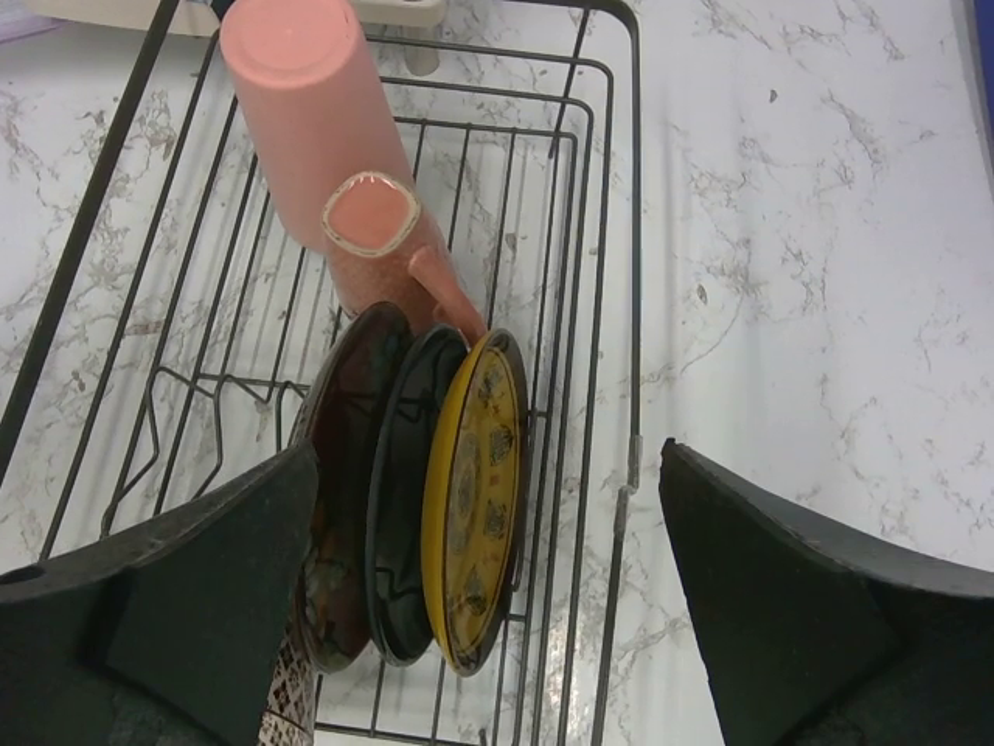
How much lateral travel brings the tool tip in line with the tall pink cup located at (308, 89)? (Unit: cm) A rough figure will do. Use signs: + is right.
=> -8
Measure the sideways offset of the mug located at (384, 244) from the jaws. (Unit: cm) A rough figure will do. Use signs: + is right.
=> -5
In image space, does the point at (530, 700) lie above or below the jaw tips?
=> below
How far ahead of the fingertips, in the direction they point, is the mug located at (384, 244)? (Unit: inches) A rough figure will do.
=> 6
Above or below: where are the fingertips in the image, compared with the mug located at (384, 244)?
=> below
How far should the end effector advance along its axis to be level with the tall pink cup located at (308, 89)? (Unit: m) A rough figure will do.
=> 0.18
